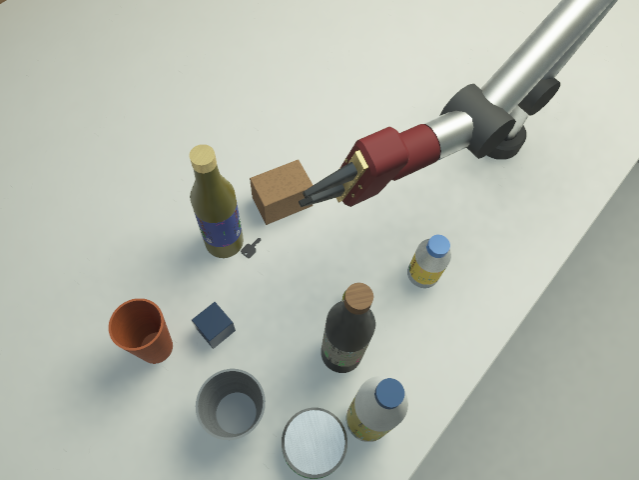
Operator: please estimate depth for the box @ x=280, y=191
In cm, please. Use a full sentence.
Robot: By my estimate, the box @ x=280, y=191 is 81.7 cm from the camera.
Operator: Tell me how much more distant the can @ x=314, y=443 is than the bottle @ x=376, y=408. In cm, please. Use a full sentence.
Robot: The can @ x=314, y=443 sits deeper in the scene than the bottle @ x=376, y=408, by 10.2 cm.
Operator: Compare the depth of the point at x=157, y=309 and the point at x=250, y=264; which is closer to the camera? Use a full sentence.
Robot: Of the point at x=157, y=309 and the point at x=250, y=264, the shallower in depth is the point at x=157, y=309.
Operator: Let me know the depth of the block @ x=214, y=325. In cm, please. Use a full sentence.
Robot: Relative to the camera, the block @ x=214, y=325 sits at a depth of 74.1 cm.
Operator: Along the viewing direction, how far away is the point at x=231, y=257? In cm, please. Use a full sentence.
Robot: From the lens, the point at x=231, y=257 is about 83.2 cm away.
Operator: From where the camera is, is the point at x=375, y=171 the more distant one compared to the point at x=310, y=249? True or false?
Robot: False
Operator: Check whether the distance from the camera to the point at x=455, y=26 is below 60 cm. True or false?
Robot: False
